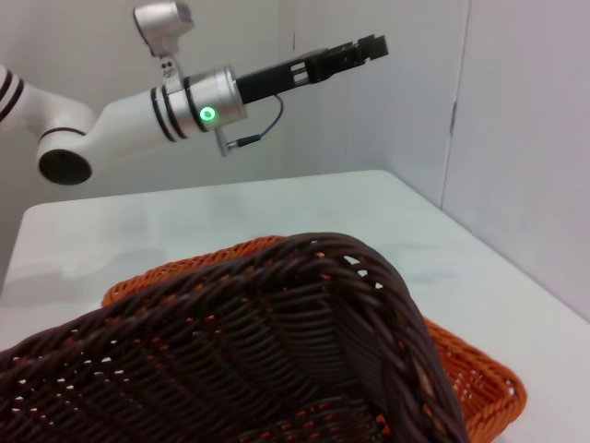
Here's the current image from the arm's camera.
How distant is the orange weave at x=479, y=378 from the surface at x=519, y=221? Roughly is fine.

The distance is about 13 inches.

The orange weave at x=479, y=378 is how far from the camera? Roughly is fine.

Estimated at 16 inches.

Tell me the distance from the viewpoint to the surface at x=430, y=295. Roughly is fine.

The depth is 25 inches.

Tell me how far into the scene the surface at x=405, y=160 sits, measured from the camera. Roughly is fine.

I'd say 37 inches.

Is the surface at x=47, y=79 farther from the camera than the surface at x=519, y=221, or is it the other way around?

That would be the surface at x=47, y=79.

